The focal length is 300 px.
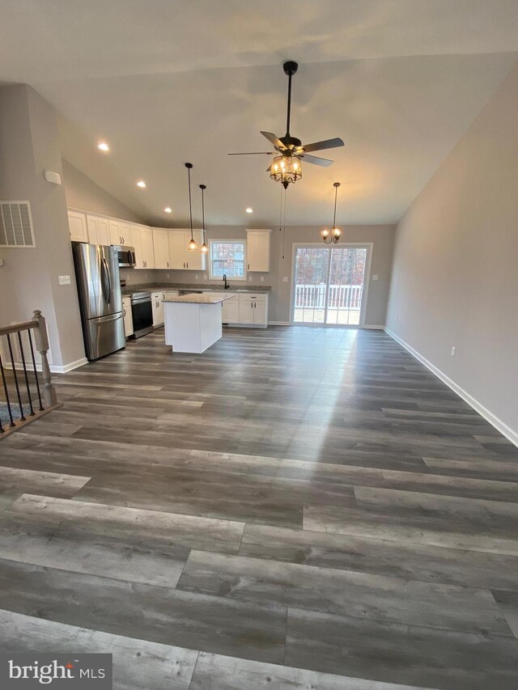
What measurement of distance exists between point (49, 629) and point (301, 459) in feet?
5.57

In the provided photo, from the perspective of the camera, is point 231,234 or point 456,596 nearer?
point 456,596

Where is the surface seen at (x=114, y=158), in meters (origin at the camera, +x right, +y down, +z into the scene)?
(-2.47, -3.19, 5.07)

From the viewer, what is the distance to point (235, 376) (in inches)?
165

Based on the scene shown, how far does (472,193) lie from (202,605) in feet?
15.7

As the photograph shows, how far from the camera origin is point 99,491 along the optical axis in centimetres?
202

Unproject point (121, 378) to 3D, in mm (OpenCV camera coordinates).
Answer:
(-1861, 450, 4031)

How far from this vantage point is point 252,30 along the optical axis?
269cm

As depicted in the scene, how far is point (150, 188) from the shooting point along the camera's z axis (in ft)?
19.9

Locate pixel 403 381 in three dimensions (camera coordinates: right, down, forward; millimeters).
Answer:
(2004, 505, 4121)

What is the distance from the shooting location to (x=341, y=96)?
11.7 feet

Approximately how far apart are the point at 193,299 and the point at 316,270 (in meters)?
3.90

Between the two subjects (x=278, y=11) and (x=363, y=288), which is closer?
(x=278, y=11)

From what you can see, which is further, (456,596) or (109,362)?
(109,362)

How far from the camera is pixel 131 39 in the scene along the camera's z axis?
9.23 feet

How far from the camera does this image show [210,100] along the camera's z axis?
3760mm

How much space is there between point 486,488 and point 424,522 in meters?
0.67

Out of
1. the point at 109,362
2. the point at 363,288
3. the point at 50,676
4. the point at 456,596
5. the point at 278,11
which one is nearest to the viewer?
the point at 50,676

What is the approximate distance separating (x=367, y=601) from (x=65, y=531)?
5.43 feet

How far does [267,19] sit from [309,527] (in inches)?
157

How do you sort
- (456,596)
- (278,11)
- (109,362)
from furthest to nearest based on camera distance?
(109,362) → (278,11) → (456,596)

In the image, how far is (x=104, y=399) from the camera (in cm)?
340

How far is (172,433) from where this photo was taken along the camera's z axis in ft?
8.90
